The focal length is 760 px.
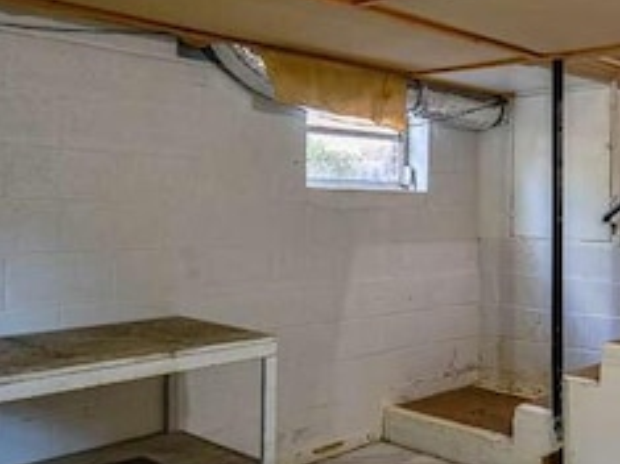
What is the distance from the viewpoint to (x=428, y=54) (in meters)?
3.53

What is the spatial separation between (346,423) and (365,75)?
186 centimetres

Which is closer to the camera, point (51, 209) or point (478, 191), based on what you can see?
point (51, 209)

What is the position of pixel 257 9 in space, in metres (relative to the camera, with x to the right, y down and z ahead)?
(-0.18, -0.84, 2.86)

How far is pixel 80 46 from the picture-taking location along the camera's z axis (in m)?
3.14

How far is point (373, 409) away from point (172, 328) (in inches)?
61.6

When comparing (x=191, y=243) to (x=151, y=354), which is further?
(x=191, y=243)

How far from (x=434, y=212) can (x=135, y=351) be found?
2.34 meters

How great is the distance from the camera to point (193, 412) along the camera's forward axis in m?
3.56

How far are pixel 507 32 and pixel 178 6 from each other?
51.8 inches

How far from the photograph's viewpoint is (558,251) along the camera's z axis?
3.63 metres

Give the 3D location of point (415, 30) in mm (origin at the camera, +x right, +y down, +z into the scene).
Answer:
(446, -832, 3053)

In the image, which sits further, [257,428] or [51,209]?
[257,428]

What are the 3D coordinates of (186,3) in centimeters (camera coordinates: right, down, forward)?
(-44, -84, 284)

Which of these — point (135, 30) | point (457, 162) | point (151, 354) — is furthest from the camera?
point (457, 162)

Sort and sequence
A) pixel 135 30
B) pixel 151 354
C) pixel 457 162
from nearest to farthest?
pixel 151 354 < pixel 135 30 < pixel 457 162

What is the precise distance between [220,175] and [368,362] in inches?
54.5

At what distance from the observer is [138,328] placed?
3.15 metres

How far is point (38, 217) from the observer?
3.08 meters

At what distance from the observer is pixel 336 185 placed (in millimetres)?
4151

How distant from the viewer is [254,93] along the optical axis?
12.0 ft

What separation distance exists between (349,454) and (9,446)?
1.74 meters

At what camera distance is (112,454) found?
3138 mm
